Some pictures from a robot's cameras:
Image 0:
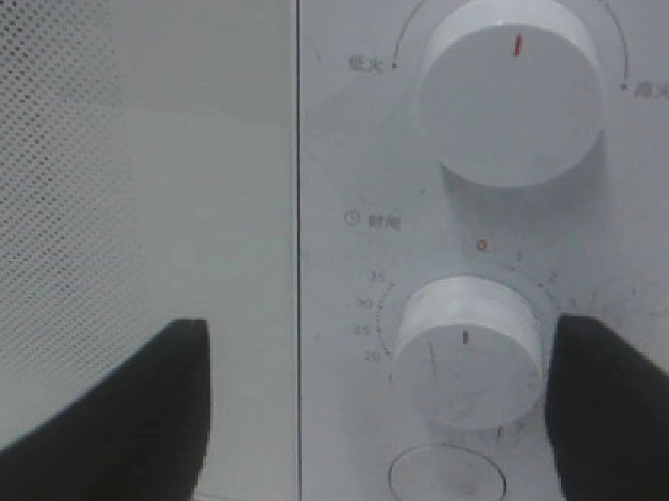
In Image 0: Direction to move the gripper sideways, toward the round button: right.
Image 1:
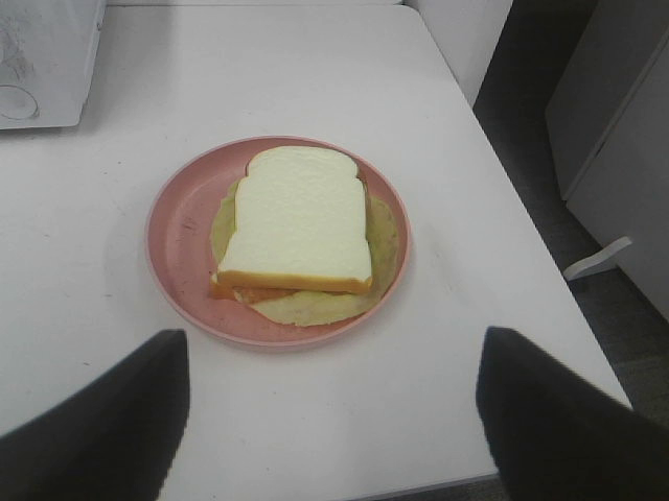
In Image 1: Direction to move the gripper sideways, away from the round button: right.
